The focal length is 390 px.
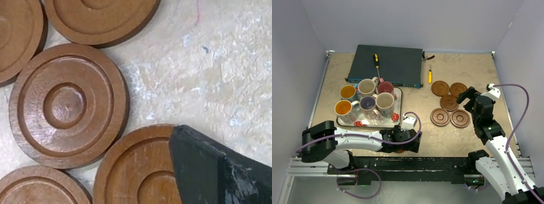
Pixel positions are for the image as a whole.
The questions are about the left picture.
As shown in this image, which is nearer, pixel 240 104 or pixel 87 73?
pixel 240 104

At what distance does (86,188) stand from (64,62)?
0.110m

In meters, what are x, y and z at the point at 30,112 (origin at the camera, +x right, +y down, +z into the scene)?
(-0.094, 0.009, 0.336)

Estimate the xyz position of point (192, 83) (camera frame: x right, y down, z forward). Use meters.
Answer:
(0.043, -0.015, 0.319)

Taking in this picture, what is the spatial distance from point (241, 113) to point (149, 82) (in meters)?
0.073

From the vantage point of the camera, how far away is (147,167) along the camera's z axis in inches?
12.00

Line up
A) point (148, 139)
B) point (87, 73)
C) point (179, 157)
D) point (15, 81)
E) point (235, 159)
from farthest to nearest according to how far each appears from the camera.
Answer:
1. point (15, 81)
2. point (87, 73)
3. point (148, 139)
4. point (179, 157)
5. point (235, 159)

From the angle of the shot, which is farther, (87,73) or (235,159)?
(87,73)

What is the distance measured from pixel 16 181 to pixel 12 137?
4.3 cm

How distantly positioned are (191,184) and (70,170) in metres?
0.209

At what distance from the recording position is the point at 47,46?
0.355 m

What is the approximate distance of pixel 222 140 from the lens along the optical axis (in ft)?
1.000

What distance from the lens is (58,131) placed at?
32.8 centimetres

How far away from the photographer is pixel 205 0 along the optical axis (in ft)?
1.082

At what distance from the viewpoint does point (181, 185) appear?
0.143m

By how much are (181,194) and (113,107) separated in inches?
7.11

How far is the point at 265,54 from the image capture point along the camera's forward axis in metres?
0.311

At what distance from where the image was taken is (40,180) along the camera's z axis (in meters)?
0.321

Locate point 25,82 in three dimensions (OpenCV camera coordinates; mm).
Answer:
(-100, -17, 342)

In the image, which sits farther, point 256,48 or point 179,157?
point 256,48

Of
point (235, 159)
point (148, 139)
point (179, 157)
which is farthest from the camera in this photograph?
point (148, 139)

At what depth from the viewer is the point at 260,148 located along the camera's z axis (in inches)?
11.74

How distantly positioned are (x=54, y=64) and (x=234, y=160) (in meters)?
0.255
